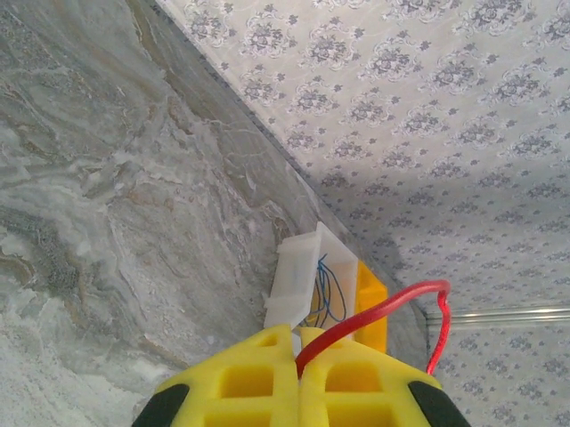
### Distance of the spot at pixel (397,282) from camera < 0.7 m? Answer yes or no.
No.

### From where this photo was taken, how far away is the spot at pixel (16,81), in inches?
12.2 in.

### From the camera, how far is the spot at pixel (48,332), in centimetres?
28.7 cm.

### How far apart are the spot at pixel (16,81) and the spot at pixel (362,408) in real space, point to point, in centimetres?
39.0 cm.

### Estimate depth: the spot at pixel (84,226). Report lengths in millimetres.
328 mm.

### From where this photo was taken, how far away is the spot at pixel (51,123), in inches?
12.8 in.

